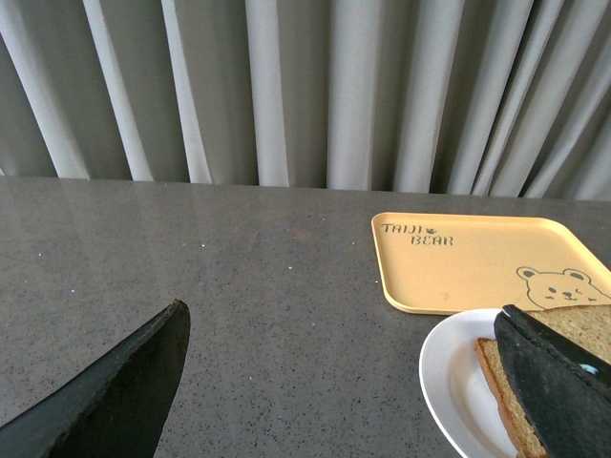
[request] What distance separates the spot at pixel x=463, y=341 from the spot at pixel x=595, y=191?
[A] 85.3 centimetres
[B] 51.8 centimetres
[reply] B
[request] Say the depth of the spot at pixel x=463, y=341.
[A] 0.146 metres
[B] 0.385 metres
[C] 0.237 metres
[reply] B
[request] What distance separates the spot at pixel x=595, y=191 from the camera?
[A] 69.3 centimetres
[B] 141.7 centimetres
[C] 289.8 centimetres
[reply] A
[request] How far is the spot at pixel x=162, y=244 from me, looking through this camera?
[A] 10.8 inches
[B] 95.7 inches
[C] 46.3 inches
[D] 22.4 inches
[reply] D
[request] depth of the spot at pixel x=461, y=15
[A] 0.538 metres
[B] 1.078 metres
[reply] A
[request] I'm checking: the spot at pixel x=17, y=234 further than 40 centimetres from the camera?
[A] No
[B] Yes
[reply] B
